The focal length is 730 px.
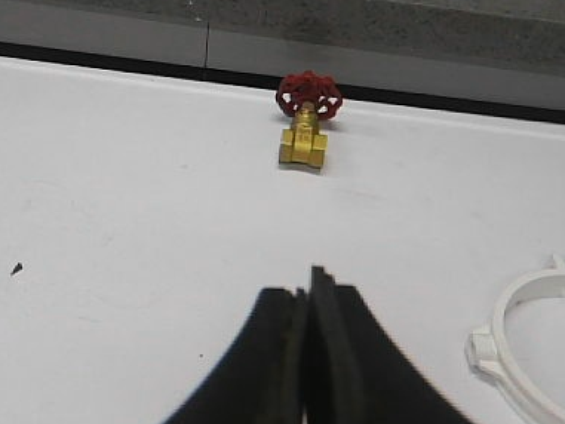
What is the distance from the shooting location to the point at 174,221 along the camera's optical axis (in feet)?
1.58

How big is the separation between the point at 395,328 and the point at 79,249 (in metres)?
0.20

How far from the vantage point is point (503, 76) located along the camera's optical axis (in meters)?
0.59

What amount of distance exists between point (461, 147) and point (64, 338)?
0.34 m

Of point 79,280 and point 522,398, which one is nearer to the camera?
point 522,398

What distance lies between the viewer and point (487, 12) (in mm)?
555

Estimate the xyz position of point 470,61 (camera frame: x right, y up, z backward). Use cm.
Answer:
(15.5, 12.3, -58.7)

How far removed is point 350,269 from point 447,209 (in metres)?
0.10

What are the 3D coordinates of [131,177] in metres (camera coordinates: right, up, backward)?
(-0.105, 0.024, -0.510)

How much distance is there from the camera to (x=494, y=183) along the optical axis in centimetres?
54.9

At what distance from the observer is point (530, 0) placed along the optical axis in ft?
1.87

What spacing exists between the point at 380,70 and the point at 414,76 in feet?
0.10

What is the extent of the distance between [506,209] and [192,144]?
23.7cm

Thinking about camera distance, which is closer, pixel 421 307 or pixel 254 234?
pixel 421 307

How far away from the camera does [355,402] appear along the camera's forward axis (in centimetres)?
8.5

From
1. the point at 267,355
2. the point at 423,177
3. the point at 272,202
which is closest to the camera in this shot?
the point at 267,355

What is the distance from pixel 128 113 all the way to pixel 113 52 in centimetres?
7.4

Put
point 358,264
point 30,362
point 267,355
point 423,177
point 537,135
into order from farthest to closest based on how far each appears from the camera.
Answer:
point 537,135, point 423,177, point 358,264, point 30,362, point 267,355

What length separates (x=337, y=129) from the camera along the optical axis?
1.904 ft

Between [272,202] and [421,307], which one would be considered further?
[272,202]

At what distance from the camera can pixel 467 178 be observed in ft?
1.80

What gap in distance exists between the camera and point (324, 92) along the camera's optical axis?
0.56 metres

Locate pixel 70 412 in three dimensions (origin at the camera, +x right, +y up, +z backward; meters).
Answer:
(-0.104, -0.098, -0.371)
